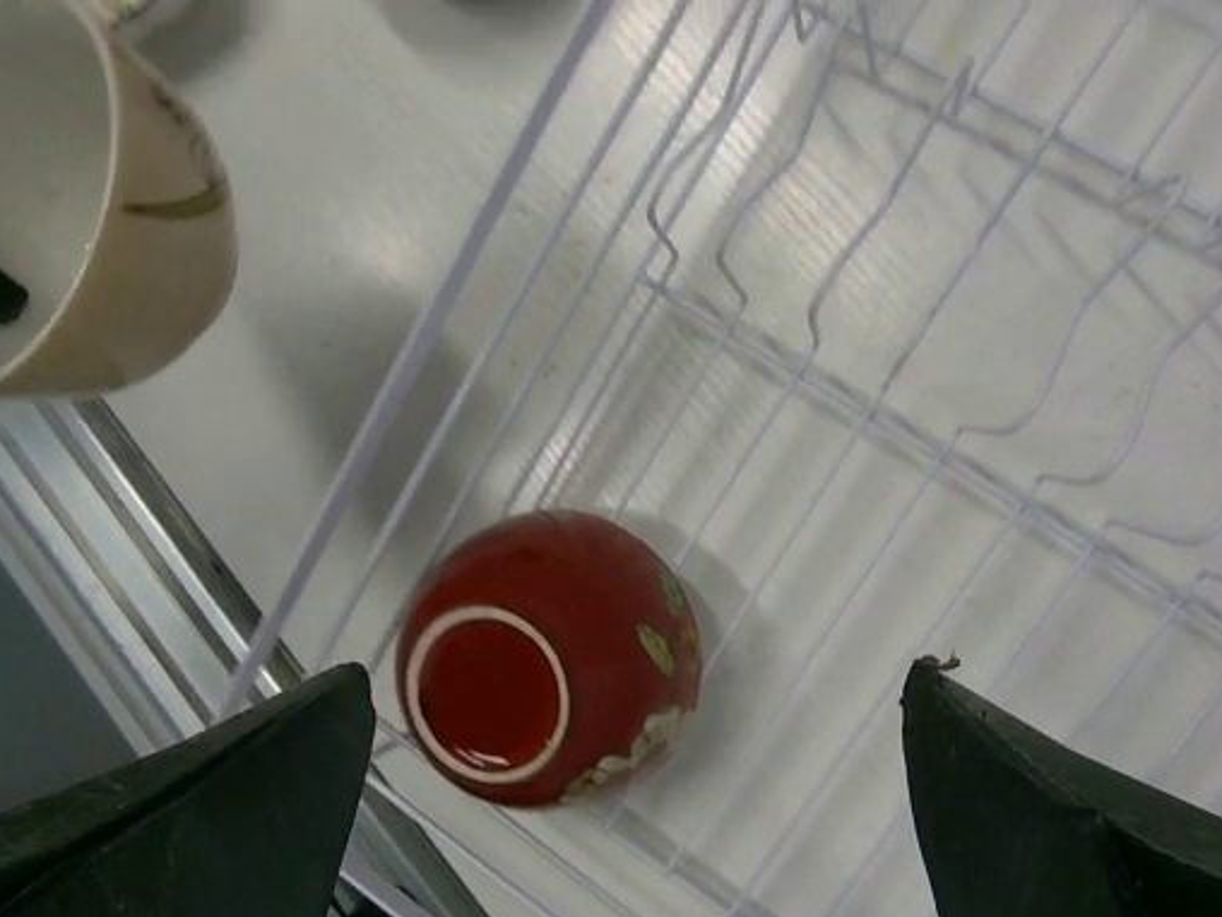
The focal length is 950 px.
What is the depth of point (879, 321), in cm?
35.5
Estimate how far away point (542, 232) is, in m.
0.390
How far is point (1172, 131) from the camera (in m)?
0.324
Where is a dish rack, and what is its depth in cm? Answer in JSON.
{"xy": [970, 326], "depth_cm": 34.7}
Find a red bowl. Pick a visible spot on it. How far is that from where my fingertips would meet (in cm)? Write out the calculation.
Where the fingertips would meet: pixel (632, 691), depth: about 14.9 cm
Red bowl: pixel (547, 655), depth: about 30.4 cm
Forward = object depth - fingertip depth = 30.4 - 14.9 = 15.5 cm
Right of the fingertips: about -3.3 cm
Down from the fingertips: about 0.8 cm
Distance = sqrt(forward^2 + right^2 + down^2) = sqrt(15.5^2 + (-3.3)^2 + 0.8^2) = 15.9 cm
